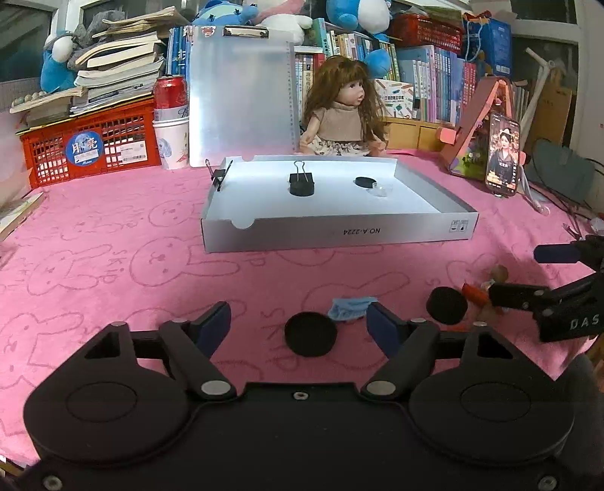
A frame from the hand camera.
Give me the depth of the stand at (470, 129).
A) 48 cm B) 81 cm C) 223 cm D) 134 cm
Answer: A
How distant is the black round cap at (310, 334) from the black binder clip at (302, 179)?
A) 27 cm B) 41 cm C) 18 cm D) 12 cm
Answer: A
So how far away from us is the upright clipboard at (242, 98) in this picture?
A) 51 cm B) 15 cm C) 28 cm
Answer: A
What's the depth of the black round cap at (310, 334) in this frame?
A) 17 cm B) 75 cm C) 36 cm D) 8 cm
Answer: A
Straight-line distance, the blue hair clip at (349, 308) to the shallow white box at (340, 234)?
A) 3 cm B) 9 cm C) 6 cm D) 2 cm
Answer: B
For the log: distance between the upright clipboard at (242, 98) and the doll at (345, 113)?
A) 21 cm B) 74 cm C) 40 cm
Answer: A
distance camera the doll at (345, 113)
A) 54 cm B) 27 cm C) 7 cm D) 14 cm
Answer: A
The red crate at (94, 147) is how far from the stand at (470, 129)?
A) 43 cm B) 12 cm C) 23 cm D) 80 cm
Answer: D
